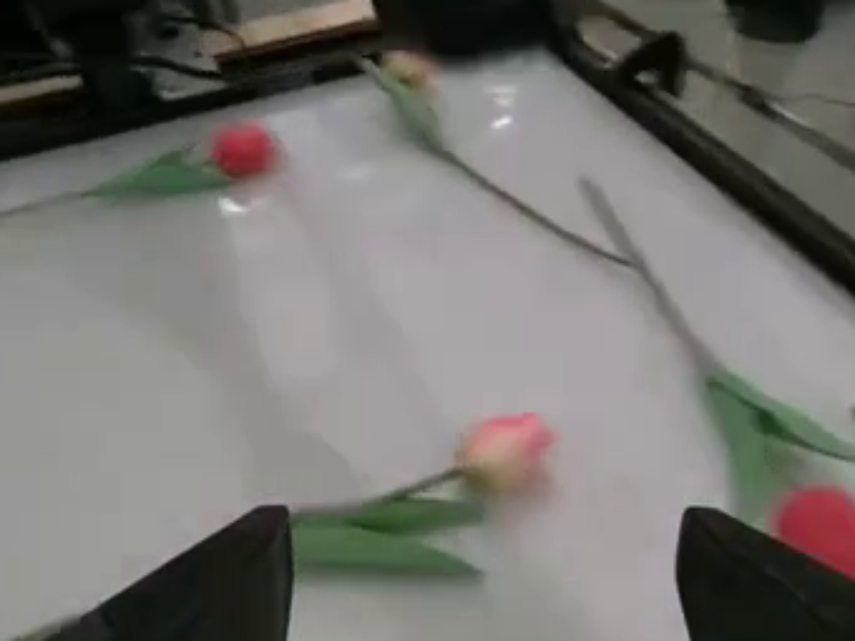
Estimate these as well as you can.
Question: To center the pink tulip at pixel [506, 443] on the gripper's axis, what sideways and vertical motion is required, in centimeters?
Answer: Move the gripper 3.1 cm right and 8.8 cm down.

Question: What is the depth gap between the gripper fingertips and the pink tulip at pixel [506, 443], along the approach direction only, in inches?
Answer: About 9.5 in, forward only.

